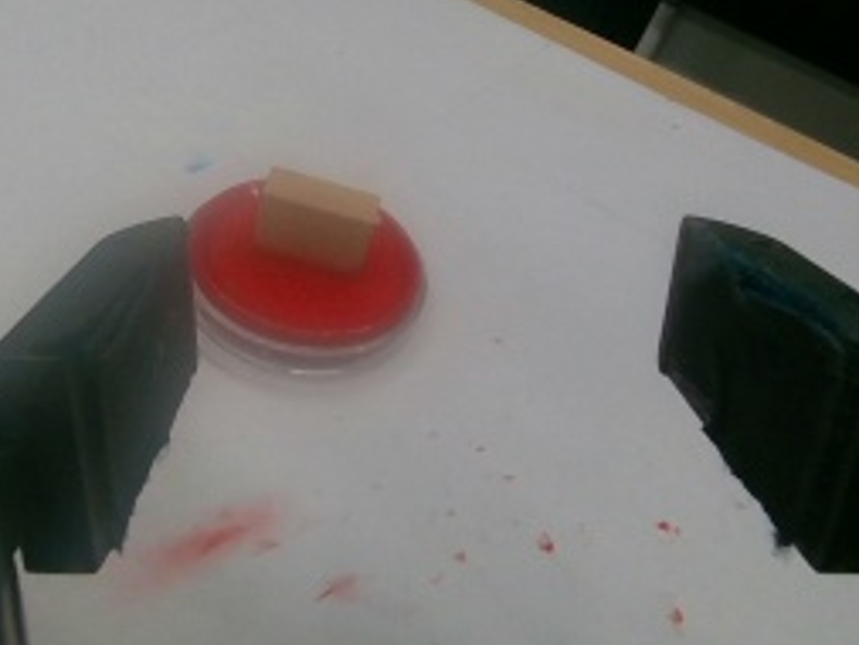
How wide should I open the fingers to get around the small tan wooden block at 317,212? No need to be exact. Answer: 1 inch
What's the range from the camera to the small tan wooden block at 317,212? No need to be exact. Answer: 9 inches
